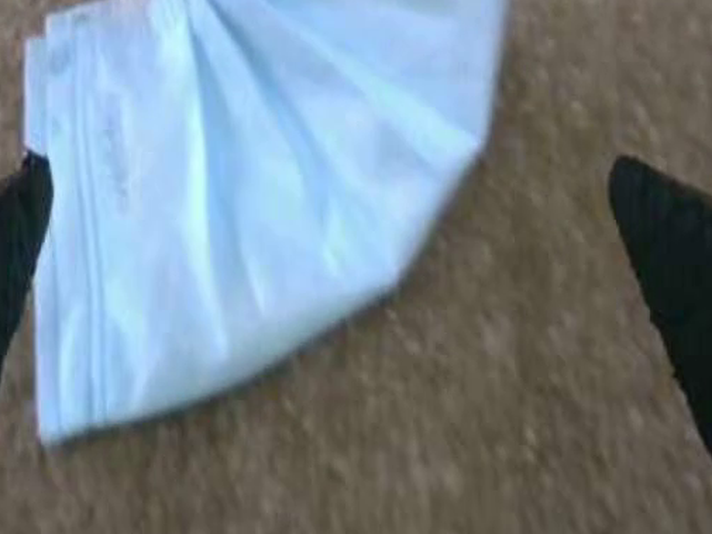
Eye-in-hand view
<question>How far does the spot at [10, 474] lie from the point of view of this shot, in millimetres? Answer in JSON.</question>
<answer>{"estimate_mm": 140}</answer>
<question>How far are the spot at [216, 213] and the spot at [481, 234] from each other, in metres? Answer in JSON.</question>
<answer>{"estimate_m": 0.060}</answer>
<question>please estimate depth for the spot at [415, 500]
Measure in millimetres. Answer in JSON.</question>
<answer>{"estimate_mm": 135}</answer>
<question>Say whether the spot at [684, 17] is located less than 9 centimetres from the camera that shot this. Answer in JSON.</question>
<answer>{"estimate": false}</answer>
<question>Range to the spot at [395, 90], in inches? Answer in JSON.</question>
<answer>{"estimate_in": 5.8}</answer>
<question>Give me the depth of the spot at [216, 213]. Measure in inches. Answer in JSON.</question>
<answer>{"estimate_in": 5.9}</answer>
